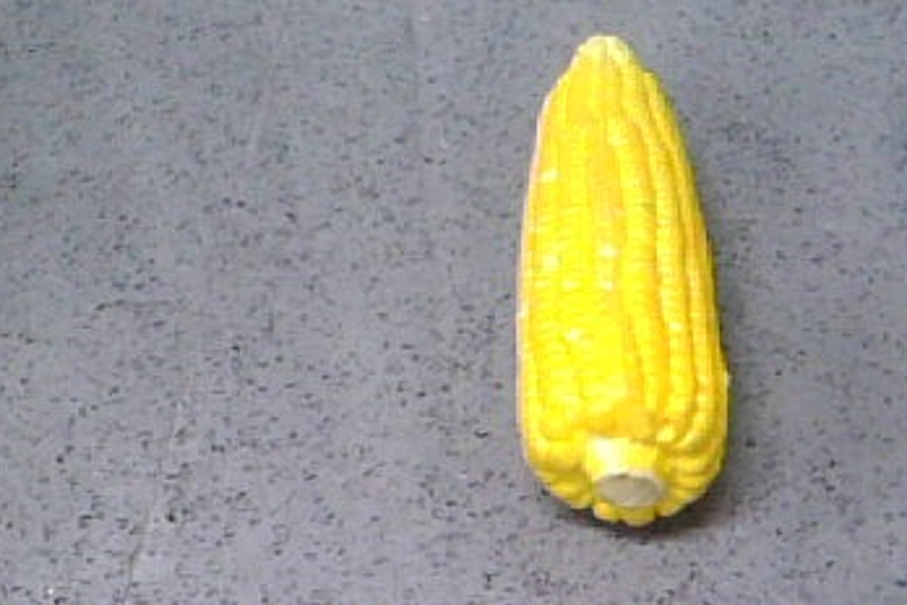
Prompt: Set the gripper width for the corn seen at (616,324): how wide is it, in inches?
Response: 1.9 in.

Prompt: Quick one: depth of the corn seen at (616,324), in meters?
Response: 0.300 m.

